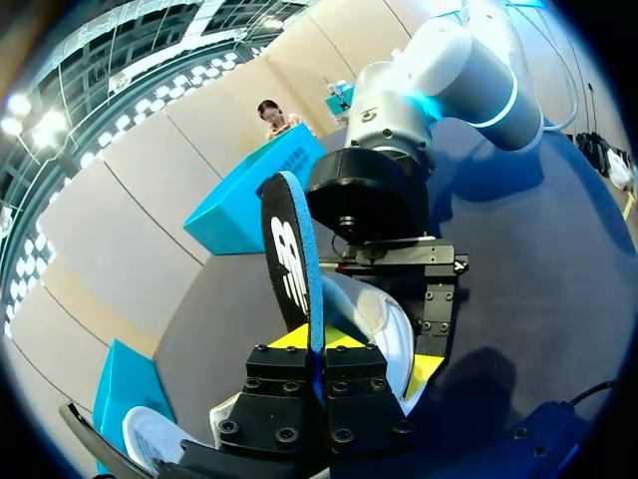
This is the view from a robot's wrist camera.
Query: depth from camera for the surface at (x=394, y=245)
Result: ~14.4 centimeters
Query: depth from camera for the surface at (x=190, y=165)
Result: ~162.7 centimeters
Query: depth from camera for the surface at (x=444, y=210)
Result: ~23.7 centimeters
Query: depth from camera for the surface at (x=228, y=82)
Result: ~178.0 centimeters
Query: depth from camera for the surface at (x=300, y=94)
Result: ~211.6 centimeters
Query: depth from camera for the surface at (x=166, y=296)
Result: ~138.3 centimeters
